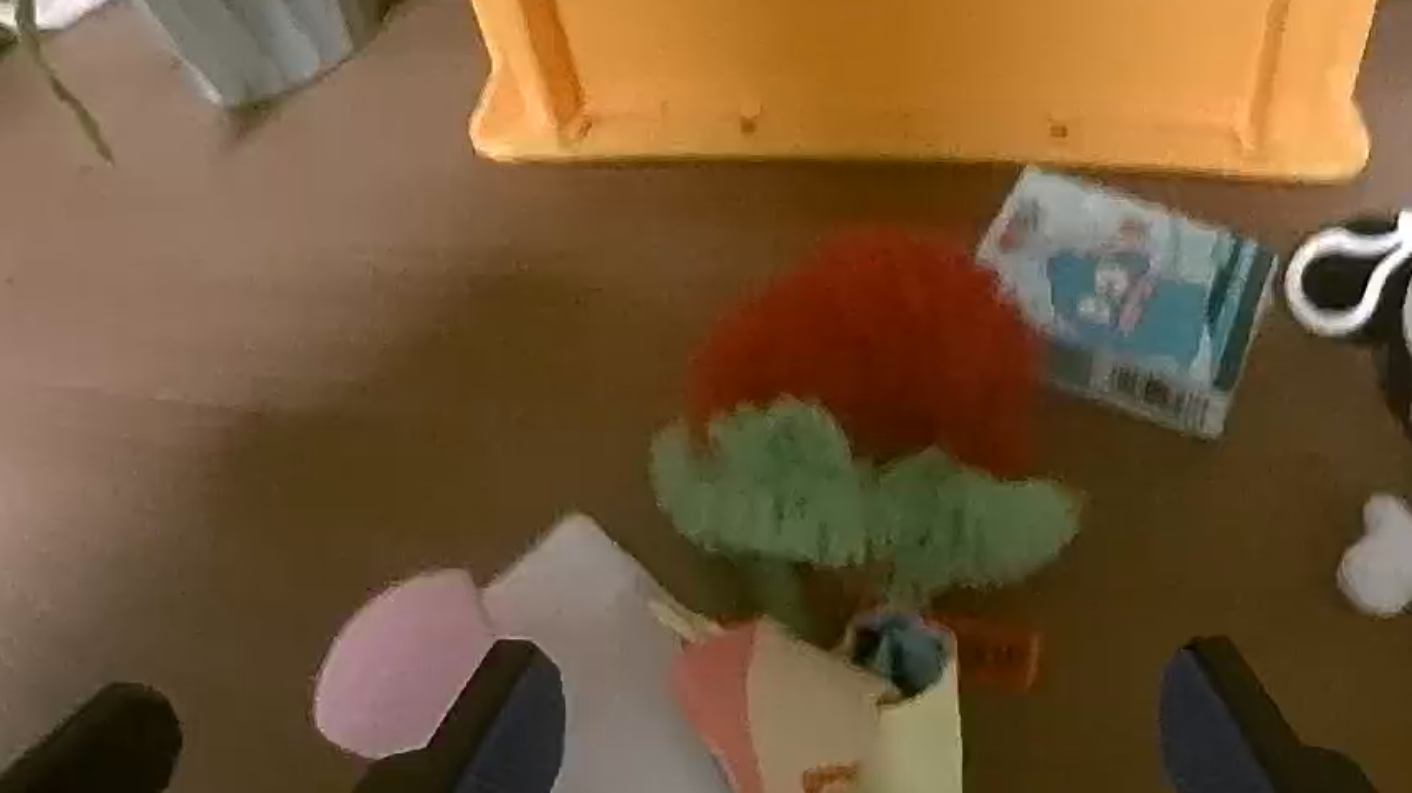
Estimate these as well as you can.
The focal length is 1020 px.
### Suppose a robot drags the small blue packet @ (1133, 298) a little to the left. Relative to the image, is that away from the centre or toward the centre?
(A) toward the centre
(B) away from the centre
A

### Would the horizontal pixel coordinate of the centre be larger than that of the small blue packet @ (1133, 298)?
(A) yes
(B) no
B

